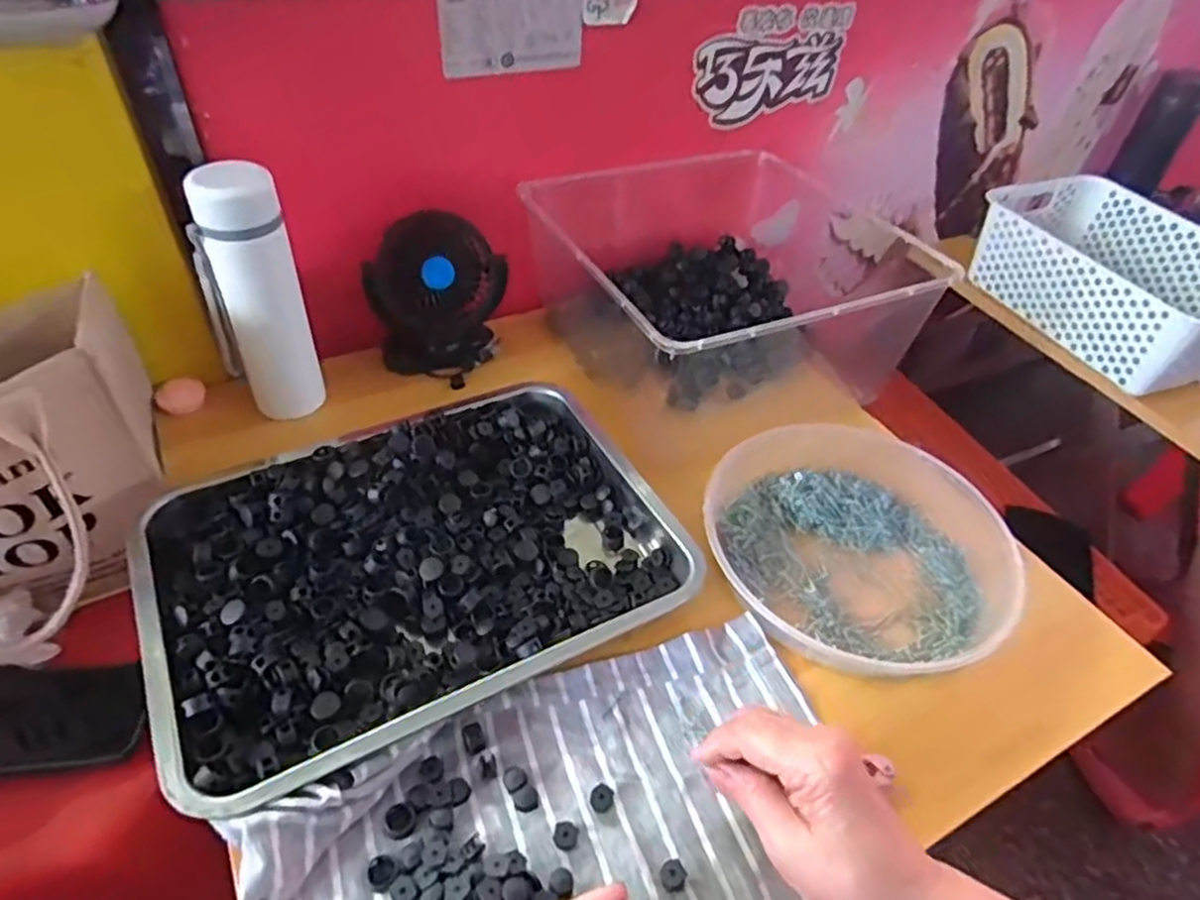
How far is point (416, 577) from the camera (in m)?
0.494
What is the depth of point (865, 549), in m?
0.520
